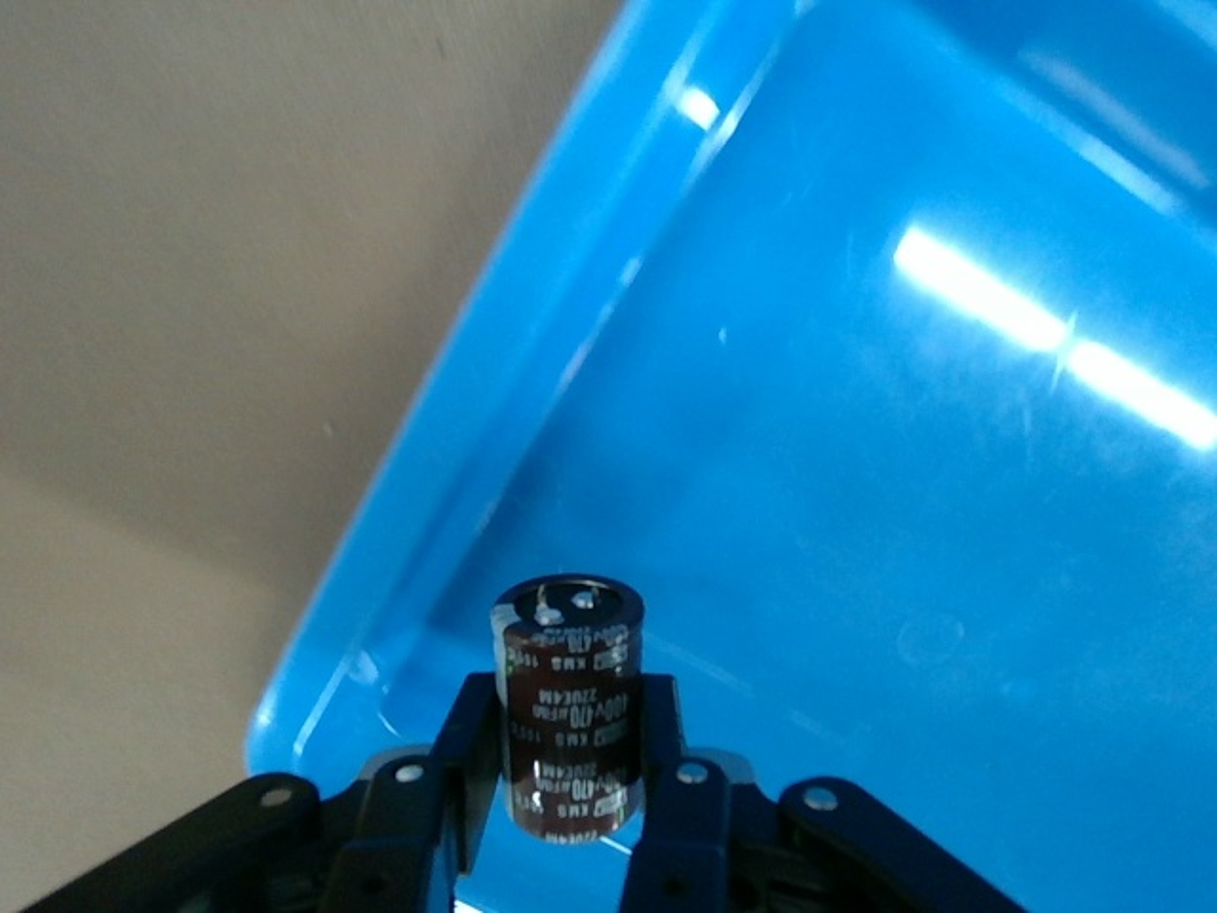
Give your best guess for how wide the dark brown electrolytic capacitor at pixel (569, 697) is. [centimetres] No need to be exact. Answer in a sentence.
To fit around the dark brown electrolytic capacitor at pixel (569, 697), the fingers should spread 3 cm.
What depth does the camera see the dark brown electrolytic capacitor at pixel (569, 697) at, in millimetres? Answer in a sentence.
Looking through the camera, the dark brown electrolytic capacitor at pixel (569, 697) is about 136 mm away.
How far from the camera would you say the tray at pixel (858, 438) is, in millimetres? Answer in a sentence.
The range from the camera to the tray at pixel (858, 438) is 167 mm.
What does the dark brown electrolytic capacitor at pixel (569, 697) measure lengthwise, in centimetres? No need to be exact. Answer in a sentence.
In real life, the dark brown electrolytic capacitor at pixel (569, 697) is about 5 cm long.
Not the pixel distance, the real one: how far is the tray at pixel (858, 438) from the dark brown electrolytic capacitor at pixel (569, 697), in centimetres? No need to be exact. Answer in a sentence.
A straight line from the tray at pixel (858, 438) to the dark brown electrolytic capacitor at pixel (569, 697) would be 9 cm long.
